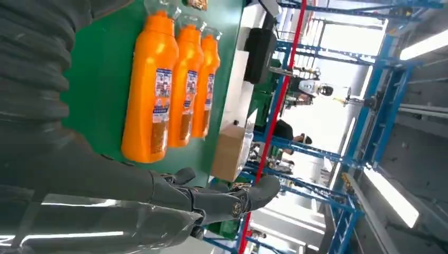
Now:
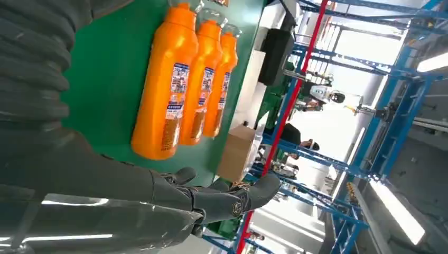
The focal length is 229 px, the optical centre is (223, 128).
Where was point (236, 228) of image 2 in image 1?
[237, 228]
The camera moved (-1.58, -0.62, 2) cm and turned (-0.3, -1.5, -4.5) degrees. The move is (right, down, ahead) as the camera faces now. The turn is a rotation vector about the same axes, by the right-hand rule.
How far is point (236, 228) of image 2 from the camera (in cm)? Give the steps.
Same point in image 1: (237, 228)
Lens distortion: small
Corrected for the turn = (237, 228) rotated by (0.3, 1.5, 4.5) degrees = (235, 228)
Shift in x = 235 - 236 = -1 px, too small to triangulate
Depth by eye ~ 312.0 cm
